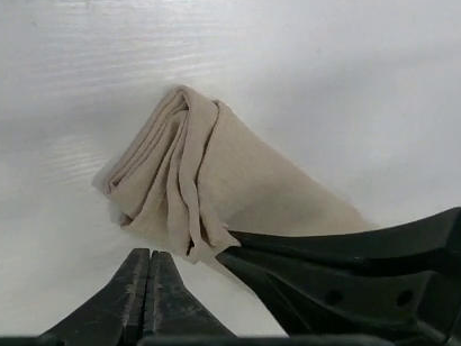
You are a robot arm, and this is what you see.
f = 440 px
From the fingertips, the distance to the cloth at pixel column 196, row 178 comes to 105 millimetres.
